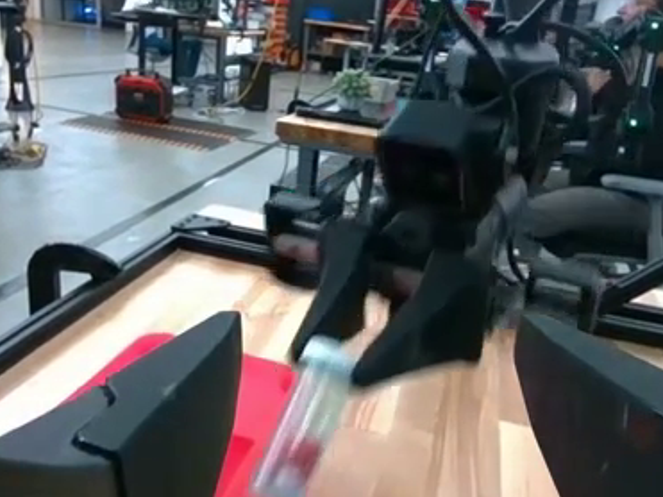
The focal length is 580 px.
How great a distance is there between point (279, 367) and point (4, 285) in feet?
7.780

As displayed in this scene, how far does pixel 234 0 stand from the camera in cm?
497.2

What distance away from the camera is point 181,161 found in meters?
4.357

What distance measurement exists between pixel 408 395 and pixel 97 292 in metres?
0.343

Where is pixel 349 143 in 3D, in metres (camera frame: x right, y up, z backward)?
(0.055, 0.322, -1.777)

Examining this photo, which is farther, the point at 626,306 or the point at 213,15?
the point at 213,15

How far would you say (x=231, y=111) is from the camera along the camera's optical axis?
223.25 inches

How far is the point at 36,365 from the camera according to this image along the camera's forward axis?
20.19 inches

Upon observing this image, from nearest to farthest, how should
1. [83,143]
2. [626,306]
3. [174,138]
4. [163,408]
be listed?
[163,408], [626,306], [83,143], [174,138]

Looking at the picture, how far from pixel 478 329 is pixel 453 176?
0.264ft

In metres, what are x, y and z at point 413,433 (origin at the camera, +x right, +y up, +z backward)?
(0.069, -0.154, -0.483)

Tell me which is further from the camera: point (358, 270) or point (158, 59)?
point (158, 59)

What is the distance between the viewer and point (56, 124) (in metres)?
5.038

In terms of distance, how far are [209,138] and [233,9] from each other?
1131mm

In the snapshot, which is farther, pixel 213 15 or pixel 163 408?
pixel 213 15

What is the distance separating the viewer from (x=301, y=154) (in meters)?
1.920

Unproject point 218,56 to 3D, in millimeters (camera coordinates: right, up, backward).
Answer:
(-997, 1703, -5106)

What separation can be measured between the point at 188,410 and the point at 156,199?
364.1 centimetres

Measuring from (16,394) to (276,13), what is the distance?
499.1 cm

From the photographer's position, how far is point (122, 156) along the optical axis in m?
4.348

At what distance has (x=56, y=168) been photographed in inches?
153.58

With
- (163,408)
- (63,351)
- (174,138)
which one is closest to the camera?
(163,408)

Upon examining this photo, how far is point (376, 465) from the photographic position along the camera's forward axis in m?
0.445
